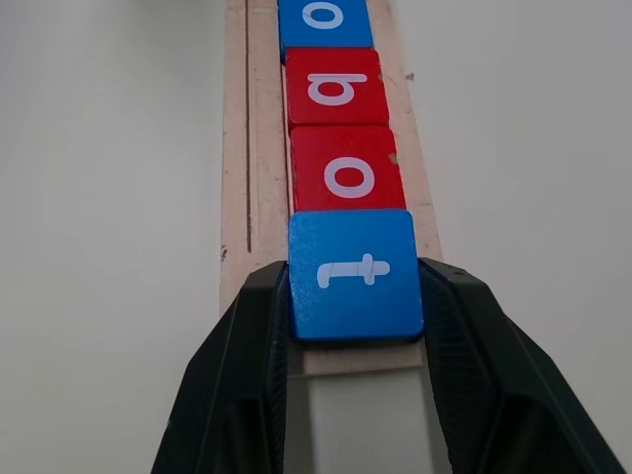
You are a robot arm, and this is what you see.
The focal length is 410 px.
<question>How far is point (239,34) from point (260,318) in millimeters? Roughly is fine.</question>
<answer>115</answer>
<question>As seen in the photo, which lies farther from the camera: point (239,34) or point (436,390)?</question>
<answer>point (239,34)</answer>
<question>Which sits in front relative to the camera, point (473,321) or point (148,58)?</question>
<answer>point (473,321)</answer>
